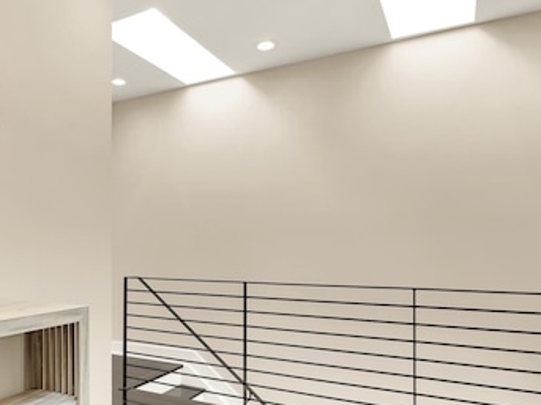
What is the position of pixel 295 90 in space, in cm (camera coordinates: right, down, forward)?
(18, -99, 430)

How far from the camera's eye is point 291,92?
4.32 m

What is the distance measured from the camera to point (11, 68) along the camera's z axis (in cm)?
186

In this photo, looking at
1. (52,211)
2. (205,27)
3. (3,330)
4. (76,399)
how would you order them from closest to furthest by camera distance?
1. (3,330)
2. (76,399)
3. (52,211)
4. (205,27)

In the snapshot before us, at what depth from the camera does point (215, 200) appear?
4469 millimetres

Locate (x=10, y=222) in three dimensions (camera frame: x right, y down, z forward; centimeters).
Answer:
(-112, 8, 177)

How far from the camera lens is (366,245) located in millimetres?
3971

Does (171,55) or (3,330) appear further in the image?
(171,55)

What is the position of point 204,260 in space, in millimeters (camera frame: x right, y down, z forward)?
(-679, 591, 4447)

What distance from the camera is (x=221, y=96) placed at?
14.9 feet

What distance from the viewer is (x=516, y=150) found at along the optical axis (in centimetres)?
370

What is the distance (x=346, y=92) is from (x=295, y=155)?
2.14 feet

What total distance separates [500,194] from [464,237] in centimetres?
38

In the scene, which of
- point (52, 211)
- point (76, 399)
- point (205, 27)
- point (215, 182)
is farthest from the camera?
point (215, 182)

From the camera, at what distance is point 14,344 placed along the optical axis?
173cm

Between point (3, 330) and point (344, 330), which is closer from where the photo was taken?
point (3, 330)

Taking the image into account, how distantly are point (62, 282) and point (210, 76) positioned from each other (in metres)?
2.95

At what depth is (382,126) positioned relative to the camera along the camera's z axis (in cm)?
403

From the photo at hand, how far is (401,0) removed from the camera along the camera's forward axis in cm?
355

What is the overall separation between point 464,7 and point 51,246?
3248 mm

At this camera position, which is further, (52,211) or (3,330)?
(52,211)

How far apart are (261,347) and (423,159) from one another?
6.90 feet

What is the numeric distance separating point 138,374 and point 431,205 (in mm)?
2844
